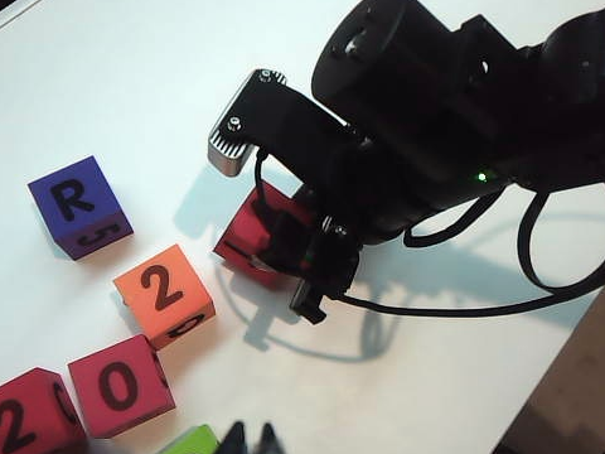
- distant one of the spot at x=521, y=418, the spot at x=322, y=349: the spot at x=521, y=418
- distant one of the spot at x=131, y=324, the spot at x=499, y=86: the spot at x=131, y=324
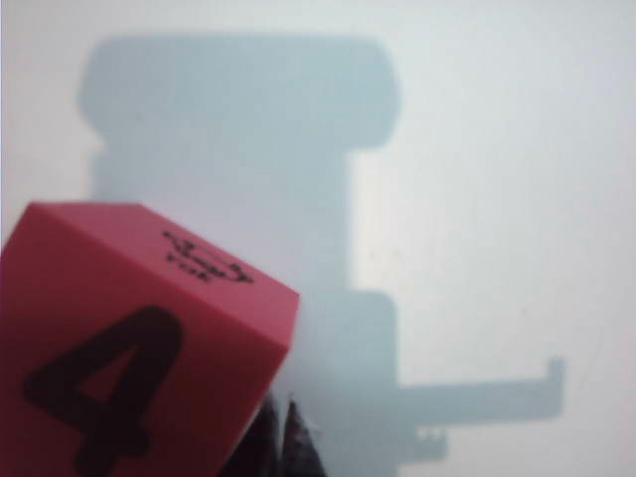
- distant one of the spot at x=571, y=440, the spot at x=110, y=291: the spot at x=571, y=440
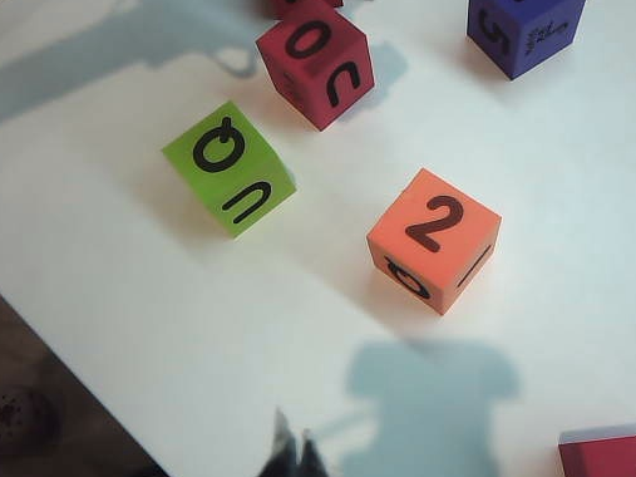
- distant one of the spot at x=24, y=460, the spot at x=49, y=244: the spot at x=24, y=460
